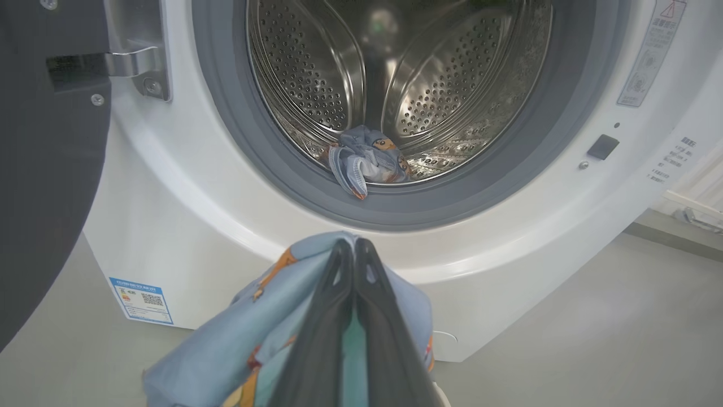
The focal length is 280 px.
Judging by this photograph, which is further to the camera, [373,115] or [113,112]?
[373,115]

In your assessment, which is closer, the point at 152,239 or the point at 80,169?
the point at 80,169

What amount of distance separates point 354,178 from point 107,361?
0.45m

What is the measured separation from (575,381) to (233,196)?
0.78 metres

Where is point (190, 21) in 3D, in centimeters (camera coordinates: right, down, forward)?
(-12.2, -13.7, 19.1)

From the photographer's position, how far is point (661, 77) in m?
0.21

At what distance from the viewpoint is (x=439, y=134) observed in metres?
0.59

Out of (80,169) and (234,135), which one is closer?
(80,169)

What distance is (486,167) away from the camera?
1.034ft

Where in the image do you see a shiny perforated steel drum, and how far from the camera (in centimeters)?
(452, 84), 55.9 centimeters

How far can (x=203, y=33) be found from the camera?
19.5 centimetres

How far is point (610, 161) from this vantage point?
10.38 inches

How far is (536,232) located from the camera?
0.31 meters

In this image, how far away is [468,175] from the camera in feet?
1.08

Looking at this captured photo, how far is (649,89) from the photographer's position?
0.22 meters

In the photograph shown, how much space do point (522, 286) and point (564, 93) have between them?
0.782 ft

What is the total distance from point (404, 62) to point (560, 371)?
741mm

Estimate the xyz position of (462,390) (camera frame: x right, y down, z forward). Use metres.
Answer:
(0.189, 0.327, 0.505)
